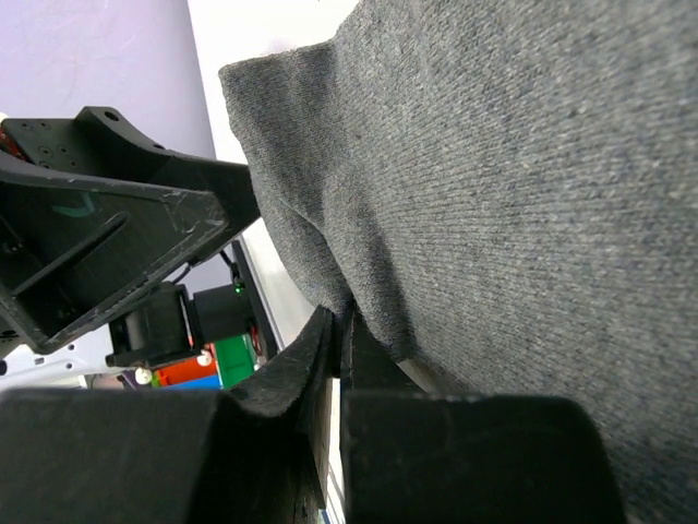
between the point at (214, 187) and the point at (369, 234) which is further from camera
The point at (214, 187).
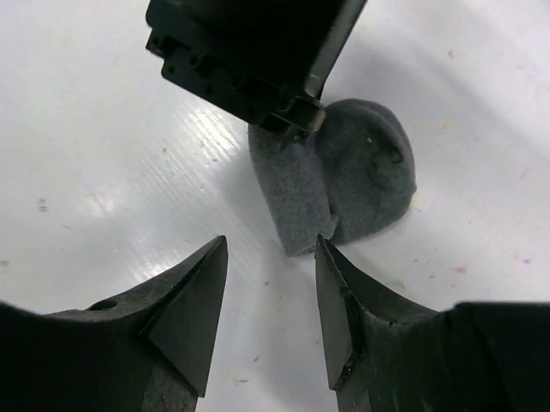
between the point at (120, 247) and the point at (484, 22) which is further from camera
The point at (484, 22).
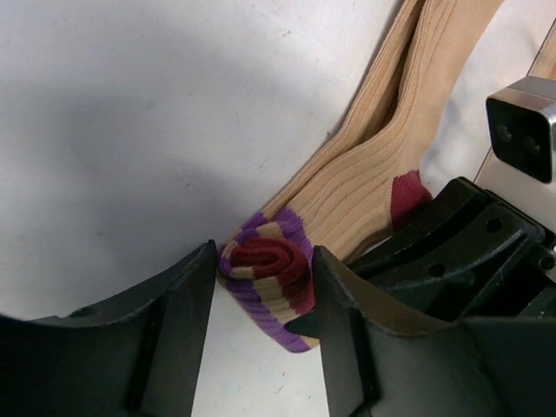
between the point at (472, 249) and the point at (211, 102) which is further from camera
The point at (472, 249).
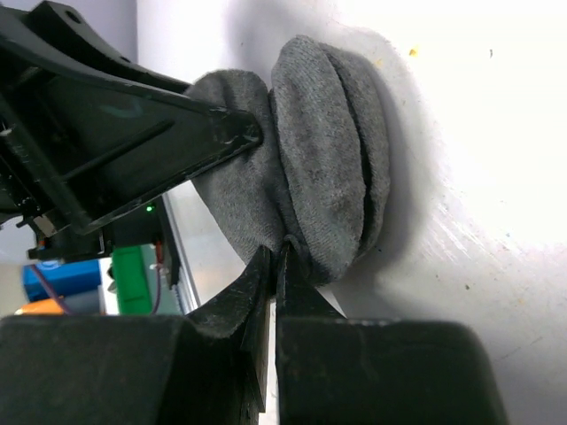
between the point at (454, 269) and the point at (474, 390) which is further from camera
The point at (454, 269).
